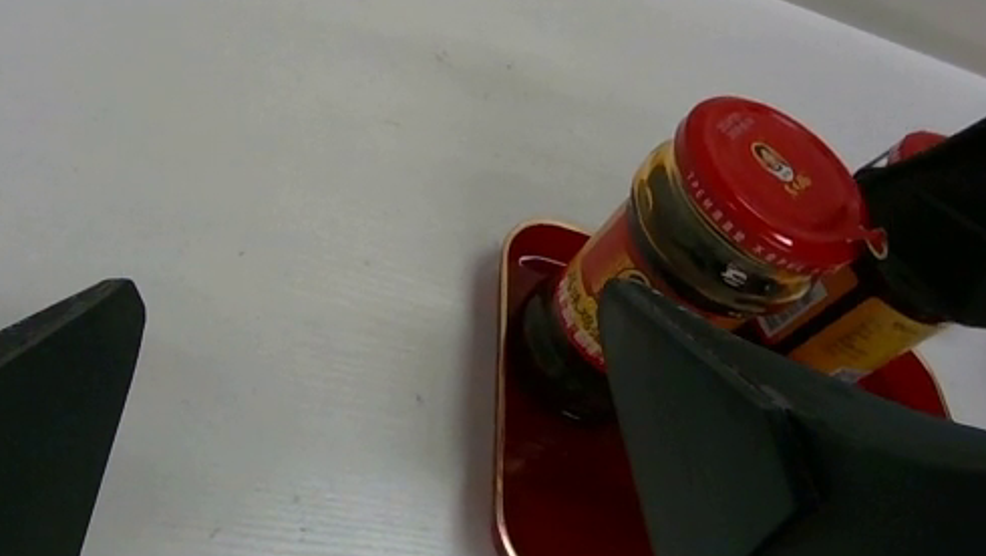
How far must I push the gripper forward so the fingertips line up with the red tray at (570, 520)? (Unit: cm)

1.4cm in the pointing direction.

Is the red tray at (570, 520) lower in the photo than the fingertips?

Yes.

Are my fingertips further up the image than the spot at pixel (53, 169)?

No.

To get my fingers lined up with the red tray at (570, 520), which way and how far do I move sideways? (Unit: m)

Just about 0.071m right.

